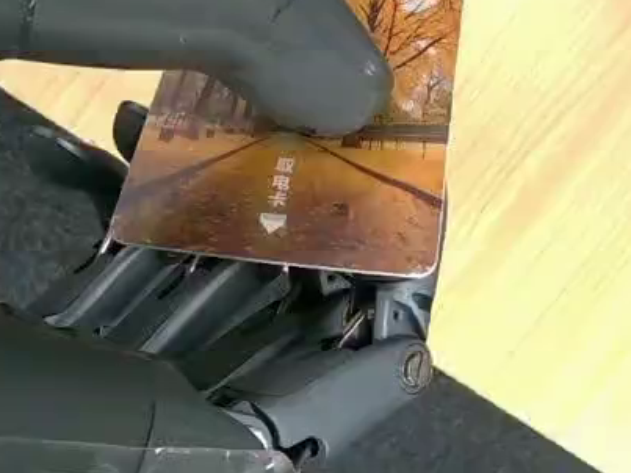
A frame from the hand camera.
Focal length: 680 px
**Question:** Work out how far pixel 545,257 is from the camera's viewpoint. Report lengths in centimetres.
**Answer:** 41.5 cm

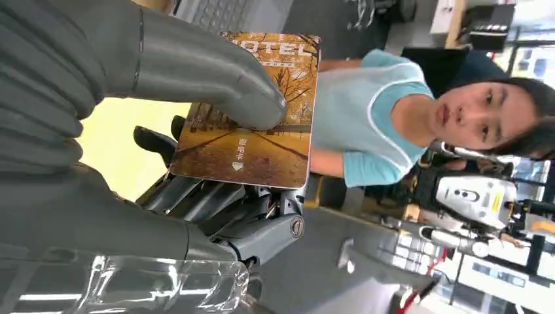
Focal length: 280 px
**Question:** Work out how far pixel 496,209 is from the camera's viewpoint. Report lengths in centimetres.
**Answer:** 161.1 cm

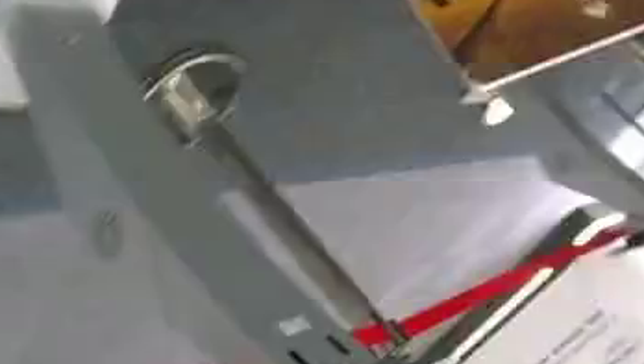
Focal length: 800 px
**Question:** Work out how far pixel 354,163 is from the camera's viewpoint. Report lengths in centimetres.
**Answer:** 326.9 cm

